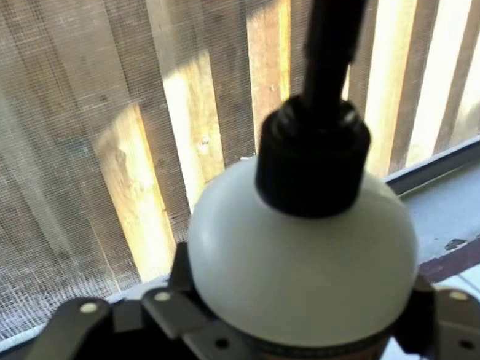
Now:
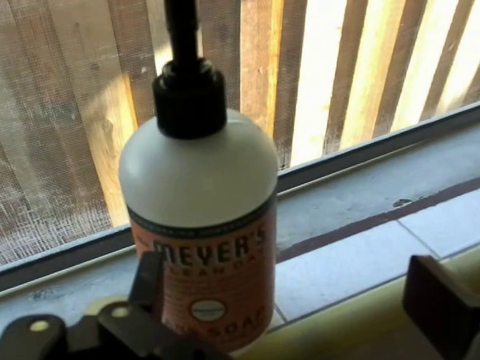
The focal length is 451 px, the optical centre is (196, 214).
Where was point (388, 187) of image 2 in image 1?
[434, 224]
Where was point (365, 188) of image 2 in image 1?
hidden
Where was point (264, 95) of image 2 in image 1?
hidden
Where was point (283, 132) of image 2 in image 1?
hidden
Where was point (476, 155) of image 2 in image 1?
out of view
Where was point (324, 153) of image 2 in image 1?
hidden
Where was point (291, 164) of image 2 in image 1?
hidden
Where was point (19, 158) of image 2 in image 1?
out of view
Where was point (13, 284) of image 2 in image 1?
out of view
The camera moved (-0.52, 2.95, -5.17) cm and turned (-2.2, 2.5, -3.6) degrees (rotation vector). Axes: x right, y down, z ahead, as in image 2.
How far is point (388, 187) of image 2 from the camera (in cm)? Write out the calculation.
Same point in image 1: (434, 224)
Lens distortion: small
Without the rotation = (434, 224) rotated by (2.2, -2.5, 3.6) degrees = (409, 221)
Disparity in y = 221 - 187 = 34 px
Pixels from centre = 221 - 214 = 7 px
Depth = (focal length * move down - pixels from centre * move ahead) / disparity = (451 * 2.95 - 7 * (-5.17)) / 34 = (1330.45 - (-36.19)) / 34 = 1366.64 / 34 = 40.2 cm
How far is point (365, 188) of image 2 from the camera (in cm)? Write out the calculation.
Same point in image 1: hidden, so can't triangulate
Depth ~ 40.5 cm
